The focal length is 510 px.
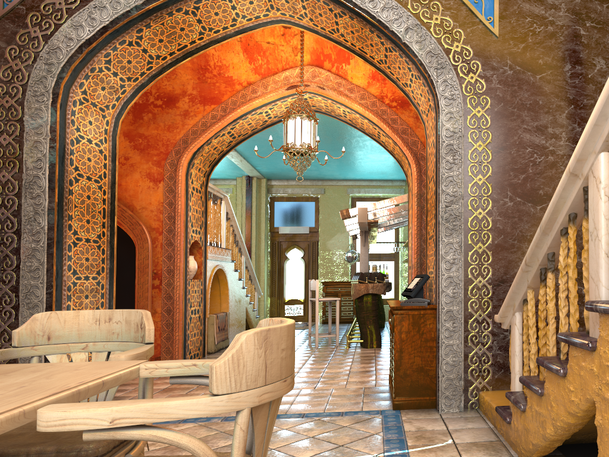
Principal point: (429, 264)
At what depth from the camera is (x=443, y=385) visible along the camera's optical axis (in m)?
4.93

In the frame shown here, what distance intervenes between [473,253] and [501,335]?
88cm

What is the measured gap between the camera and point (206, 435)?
170 inches

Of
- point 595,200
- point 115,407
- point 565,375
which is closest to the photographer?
point 115,407

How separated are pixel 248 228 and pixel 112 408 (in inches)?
572

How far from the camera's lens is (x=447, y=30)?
5137 millimetres

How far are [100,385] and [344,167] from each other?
12.9m

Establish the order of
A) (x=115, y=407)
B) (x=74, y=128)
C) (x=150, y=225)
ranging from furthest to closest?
(x=150, y=225)
(x=74, y=128)
(x=115, y=407)

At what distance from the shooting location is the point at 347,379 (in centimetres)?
667

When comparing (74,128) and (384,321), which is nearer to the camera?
(74,128)

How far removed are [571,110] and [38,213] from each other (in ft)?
17.0

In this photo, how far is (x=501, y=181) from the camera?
5.15m

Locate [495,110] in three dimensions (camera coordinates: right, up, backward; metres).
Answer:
(0.67, 1.57, -5.17)

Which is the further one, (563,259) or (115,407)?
(563,259)

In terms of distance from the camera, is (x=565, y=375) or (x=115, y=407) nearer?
(x=115, y=407)

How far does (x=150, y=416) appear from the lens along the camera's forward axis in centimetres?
126

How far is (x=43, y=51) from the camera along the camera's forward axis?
464cm

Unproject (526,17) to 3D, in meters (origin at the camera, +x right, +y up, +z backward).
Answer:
(0.98, 2.55, -5.23)

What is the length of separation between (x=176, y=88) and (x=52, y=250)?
4184mm

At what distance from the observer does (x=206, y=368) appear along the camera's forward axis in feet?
6.26

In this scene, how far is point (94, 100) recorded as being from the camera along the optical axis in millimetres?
5260

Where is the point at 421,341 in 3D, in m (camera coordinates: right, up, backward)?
(-0.04, -0.77, -5.11)

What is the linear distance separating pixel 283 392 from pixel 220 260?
9041mm
